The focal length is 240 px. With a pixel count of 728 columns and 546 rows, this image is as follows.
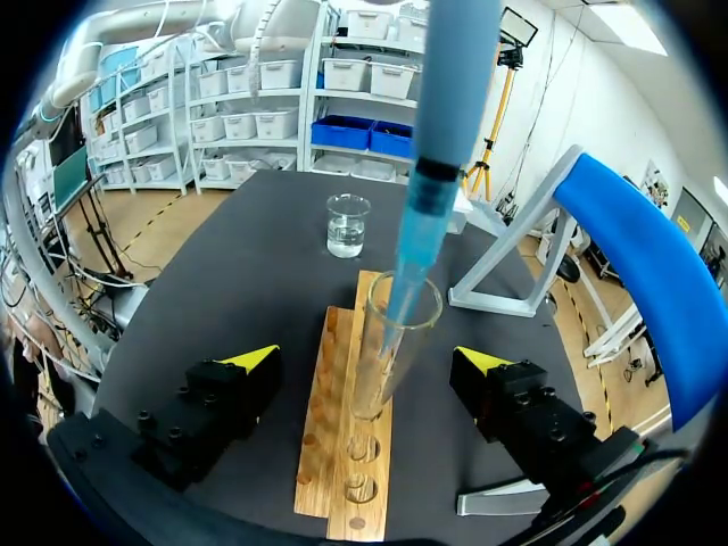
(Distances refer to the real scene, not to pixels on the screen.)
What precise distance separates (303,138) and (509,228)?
67.51 inches

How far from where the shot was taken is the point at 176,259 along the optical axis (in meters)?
0.319

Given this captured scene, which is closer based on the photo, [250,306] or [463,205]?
[250,306]

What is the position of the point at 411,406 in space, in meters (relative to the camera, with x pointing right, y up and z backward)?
(0.046, -0.152, -0.223)

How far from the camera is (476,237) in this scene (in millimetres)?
487

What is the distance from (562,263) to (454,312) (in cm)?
151.2

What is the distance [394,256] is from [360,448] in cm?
29.6

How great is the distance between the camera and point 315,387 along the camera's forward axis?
214 mm

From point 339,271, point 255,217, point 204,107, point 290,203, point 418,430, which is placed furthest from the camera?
point 204,107

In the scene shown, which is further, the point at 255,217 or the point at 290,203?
the point at 290,203

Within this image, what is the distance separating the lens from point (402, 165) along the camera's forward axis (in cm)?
206.8

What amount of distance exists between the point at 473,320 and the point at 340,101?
2.189m

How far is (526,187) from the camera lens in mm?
2108

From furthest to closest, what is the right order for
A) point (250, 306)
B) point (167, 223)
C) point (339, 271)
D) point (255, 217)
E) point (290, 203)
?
1. point (167, 223)
2. point (290, 203)
3. point (255, 217)
4. point (339, 271)
5. point (250, 306)

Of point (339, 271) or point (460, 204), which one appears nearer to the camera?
point (339, 271)

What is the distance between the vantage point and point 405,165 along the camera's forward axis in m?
2.073

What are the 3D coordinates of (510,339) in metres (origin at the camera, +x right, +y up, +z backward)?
(0.209, -0.110, -0.298)

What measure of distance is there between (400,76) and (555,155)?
75.66 inches

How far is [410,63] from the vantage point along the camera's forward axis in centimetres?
142.0

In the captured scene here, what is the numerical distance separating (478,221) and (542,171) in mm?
2397

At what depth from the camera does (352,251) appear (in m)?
0.376

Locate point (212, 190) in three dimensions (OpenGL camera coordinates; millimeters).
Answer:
(-1594, 762, -1983)

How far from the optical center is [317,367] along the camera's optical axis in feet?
0.754
